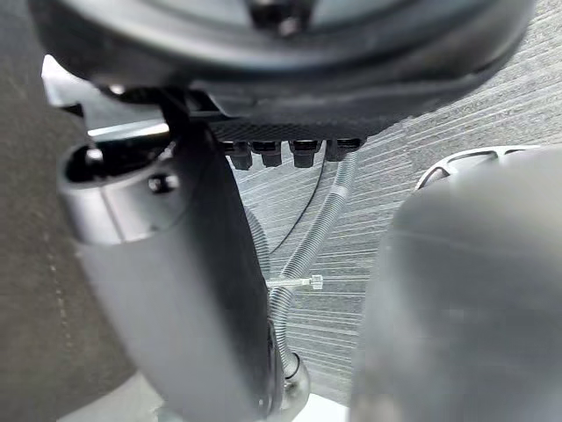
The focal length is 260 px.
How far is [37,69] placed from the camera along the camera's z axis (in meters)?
0.079

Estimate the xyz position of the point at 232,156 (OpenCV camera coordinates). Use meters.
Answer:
(-0.021, -0.023, 0.104)

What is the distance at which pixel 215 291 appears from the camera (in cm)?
6.0

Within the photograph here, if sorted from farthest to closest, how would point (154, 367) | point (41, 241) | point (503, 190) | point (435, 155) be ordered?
1. point (435, 155)
2. point (503, 190)
3. point (41, 241)
4. point (154, 367)

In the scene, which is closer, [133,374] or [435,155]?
[133,374]

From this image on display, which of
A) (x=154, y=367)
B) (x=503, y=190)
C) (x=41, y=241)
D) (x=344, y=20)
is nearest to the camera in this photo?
(x=344, y=20)

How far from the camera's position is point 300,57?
0.043 metres

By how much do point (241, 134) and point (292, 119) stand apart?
24 mm

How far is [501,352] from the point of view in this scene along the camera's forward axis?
14.0 centimetres

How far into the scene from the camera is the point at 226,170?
0.071m

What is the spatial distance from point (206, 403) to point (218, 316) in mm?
29

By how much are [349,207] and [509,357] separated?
57.0 cm

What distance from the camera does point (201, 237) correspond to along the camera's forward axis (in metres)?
0.056

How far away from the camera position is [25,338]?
73 millimetres

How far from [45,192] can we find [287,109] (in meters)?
0.084

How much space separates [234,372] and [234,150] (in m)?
0.072

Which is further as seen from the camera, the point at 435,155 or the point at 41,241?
the point at 435,155

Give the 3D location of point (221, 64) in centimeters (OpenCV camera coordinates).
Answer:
(-1.0, -2.4, 4.2)

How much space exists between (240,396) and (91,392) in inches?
3.14

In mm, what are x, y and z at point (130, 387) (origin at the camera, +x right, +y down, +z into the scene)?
(-55, 61, 94)

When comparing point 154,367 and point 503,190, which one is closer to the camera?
point 154,367

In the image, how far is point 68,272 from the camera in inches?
4.24

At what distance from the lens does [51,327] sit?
0.254 ft
